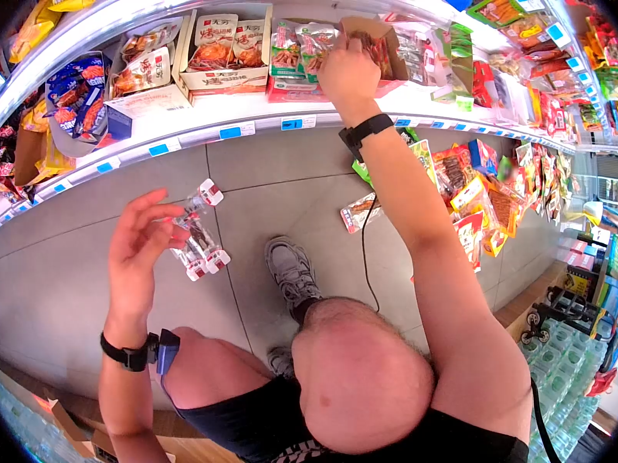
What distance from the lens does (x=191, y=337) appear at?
14.52 inches

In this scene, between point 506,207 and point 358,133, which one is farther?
point 506,207

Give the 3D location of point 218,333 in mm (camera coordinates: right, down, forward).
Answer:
(-277, 313, 640)

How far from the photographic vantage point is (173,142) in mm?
441

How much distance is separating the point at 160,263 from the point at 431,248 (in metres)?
0.635

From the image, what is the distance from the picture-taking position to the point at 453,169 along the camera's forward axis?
70.7 cm

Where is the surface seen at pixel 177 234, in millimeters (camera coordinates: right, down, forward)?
(-166, 4, 265)

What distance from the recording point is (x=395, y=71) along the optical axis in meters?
0.415

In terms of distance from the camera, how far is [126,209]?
21.2 centimetres

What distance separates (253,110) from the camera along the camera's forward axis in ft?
1.503

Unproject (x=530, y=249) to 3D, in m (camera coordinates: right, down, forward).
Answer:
(1.397, 0.125, 0.995)

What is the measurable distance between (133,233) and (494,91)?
910 mm

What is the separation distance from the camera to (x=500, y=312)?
998 mm

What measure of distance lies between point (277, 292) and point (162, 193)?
47.8cm

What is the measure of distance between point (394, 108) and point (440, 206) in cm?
38.2

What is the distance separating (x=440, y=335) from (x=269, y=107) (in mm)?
515

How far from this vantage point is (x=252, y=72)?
344 millimetres

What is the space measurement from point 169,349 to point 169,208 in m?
0.185

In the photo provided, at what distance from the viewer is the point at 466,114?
595 millimetres
